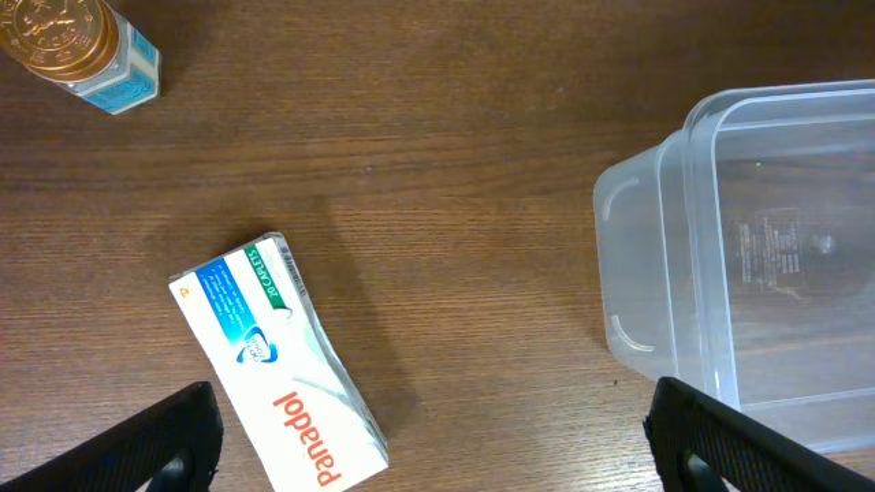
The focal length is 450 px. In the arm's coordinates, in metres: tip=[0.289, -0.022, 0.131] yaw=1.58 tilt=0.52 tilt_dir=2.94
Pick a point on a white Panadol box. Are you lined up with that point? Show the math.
White Panadol box: at (241, 295)
Going straight down, the gripper lands at: (404, 322)
Error right in the picture ≈ -0.072 m
Error up in the picture ≈ 0.016 m
Picture right, in the arm's axes = (cos(yaw), sin(yaw)) = (cos(1.58), sin(1.58)) = (-0.009, 1.000)
Picture up, in the arm's axes = (-sin(yaw), cos(yaw)) = (-1.000, -0.009)
Move = error right · picture right + error up · picture up = -0.072 · (-0.009, 1.000) + 0.016 · (-1.000, -0.009) = (-0.015, -0.072) m
Target = tip + move = (0.289, -0.022) + (-0.015, -0.072) = (0.274, -0.094) m
Length of the move = √((-0.015)² + (-0.072)²) = 0.074 m
Lined up (within 0.02 m)? 0.074 ≥ 0.02, so no
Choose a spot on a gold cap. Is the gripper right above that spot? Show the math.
Gold cap: at (59, 33)
Going straight down, the gripper lands at: (404, 322)
Error right in the picture ≈ -0.137 m
Error up in the picture ≈ 0.117 m
Picture right, in the arm's axes = (cos(yaw), sin(yaw)) = (cos(1.58), sin(1.58)) = (-0.009, 1.000)
Picture up, in the arm's axes = (-sin(yaw), cos(yaw)) = (-1.000, -0.009)
Move = error right · picture right + error up · picture up = -0.137 · (-0.009, 1.000) + 0.117 · (-1.000, -0.009) = (-0.116, -0.138) m
Target = tip + move = (0.289, -0.022) + (-0.116, -0.138) = (0.173, -0.160) m
Length of the move = √((-0.116)² + (-0.138)²) = 0.180 m
Lined up (within 0.02 m)? 0.180 ≥ 0.02, so no
